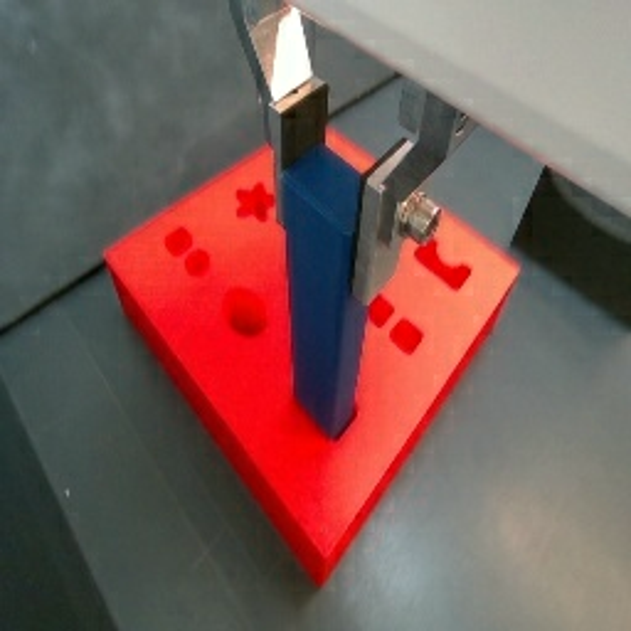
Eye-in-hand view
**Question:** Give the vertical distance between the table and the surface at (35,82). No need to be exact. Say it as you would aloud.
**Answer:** ten centimetres

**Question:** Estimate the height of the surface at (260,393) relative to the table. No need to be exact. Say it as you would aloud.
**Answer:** five centimetres

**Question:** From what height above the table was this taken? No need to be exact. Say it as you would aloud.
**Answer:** twenty-five centimetres

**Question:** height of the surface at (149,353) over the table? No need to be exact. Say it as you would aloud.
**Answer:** zero centimetres

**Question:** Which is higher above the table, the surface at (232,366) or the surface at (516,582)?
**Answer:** the surface at (232,366)

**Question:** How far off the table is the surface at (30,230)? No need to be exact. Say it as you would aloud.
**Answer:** four centimetres

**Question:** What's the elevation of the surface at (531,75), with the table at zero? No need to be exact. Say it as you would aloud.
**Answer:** twenty-three centimetres

